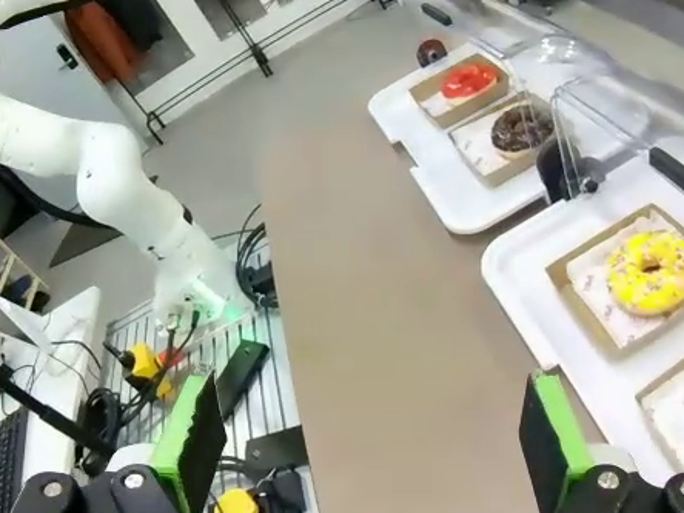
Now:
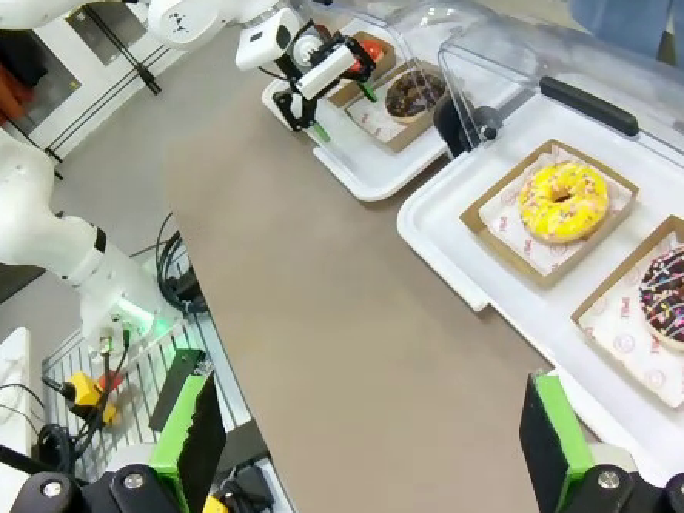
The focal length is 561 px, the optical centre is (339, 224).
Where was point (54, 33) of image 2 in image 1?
[173, 0]
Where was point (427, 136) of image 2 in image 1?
[527, 176]
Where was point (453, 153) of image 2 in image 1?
[551, 199]
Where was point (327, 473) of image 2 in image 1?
[361, 499]
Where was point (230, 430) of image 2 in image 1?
[277, 431]
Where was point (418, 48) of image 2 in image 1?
[531, 84]
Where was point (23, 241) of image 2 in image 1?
[109, 203]
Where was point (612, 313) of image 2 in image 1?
[676, 398]
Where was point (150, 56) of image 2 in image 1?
[266, 38]
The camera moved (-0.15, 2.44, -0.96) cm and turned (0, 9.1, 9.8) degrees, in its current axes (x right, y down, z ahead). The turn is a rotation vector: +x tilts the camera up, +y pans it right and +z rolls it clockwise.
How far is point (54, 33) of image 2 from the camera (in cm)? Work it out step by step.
In image 1: (173, 0)
Lens distortion: too large to triangulate
Depth by eye ≈ 347.1 cm
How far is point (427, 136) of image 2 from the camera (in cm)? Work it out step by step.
In image 1: (527, 176)
Lens distortion: too large to triangulate
Depth by eye ≈ 72.3 cm
